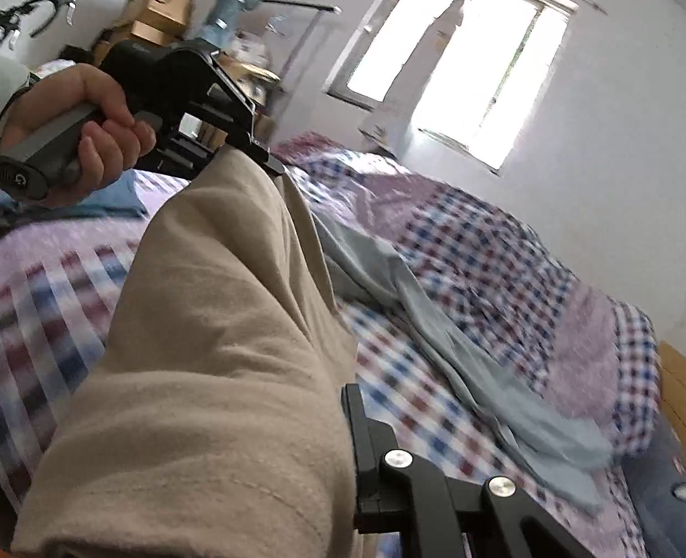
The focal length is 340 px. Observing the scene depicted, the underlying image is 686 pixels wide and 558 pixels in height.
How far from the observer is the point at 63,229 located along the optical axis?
319 millimetres

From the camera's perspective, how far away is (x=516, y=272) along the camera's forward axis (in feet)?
3.056

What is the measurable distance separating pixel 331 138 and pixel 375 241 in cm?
106.5

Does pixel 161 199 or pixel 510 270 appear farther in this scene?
pixel 510 270

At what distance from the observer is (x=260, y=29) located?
58.54 inches

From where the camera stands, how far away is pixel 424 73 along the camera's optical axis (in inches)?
48.83

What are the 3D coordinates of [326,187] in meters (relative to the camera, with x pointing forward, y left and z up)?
(1.021, 0.050, 0.284)

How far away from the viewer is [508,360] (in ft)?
2.350

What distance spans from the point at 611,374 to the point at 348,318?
721 millimetres

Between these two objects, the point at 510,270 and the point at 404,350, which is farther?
the point at 510,270

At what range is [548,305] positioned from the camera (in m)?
0.900

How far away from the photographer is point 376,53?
148.3 cm

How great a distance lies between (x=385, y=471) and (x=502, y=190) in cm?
147.3

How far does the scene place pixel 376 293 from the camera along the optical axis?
634mm

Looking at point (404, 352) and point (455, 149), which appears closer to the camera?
point (404, 352)

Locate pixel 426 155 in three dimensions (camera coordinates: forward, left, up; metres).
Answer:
(1.422, -0.377, 0.558)

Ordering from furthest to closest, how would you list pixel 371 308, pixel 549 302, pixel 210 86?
pixel 549 302, pixel 371 308, pixel 210 86

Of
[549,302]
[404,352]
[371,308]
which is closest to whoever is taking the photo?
[404,352]

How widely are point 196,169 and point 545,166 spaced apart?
1429 mm

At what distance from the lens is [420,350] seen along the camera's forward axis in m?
0.569

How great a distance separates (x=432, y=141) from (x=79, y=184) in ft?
4.876

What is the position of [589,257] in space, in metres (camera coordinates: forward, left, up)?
(1.171, -1.059, 0.114)

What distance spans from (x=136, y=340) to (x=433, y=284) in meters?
0.765
